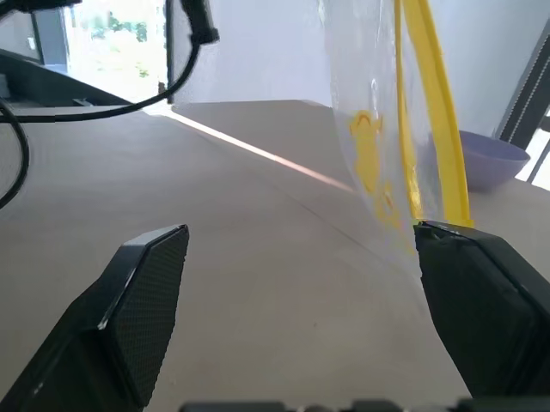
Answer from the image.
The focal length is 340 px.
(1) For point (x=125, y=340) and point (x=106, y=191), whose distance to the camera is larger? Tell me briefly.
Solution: Point (x=106, y=191), it's more distant.
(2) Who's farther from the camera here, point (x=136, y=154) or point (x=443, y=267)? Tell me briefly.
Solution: Point (x=136, y=154) sits farther back.
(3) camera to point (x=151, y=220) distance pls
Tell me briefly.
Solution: It's about 29.2 centimeters away.
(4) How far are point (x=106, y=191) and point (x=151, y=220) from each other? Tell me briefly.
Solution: 6.9 centimeters or so.
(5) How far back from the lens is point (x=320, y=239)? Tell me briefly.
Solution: 30.1 centimeters from the camera.
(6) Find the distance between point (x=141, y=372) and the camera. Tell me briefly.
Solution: It's about 6.8 centimeters away.
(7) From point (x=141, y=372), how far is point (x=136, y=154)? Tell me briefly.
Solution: Straight line: 38.5 centimeters.
